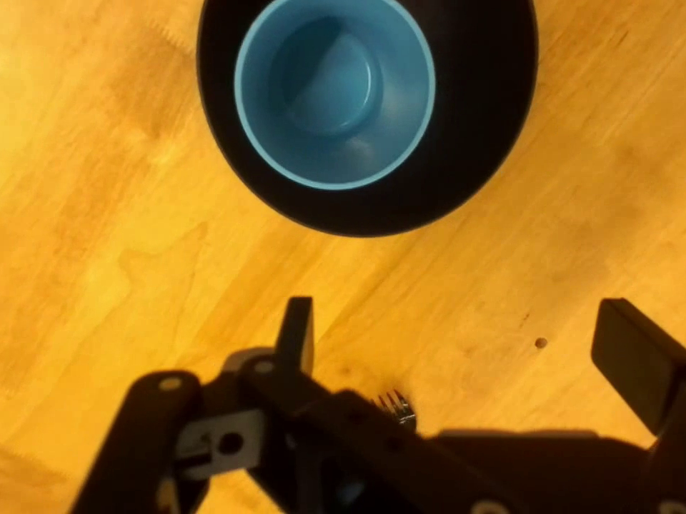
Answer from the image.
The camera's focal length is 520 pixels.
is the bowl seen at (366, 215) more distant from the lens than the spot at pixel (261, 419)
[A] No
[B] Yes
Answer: B
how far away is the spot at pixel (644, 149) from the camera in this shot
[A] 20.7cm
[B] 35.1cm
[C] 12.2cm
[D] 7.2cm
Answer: B
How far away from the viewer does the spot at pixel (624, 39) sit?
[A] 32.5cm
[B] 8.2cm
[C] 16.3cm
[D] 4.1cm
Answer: A
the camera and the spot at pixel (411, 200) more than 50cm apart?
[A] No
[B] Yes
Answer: A
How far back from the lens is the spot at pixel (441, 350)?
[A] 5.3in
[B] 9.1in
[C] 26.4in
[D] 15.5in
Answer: D
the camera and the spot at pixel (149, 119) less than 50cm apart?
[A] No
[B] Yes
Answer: B
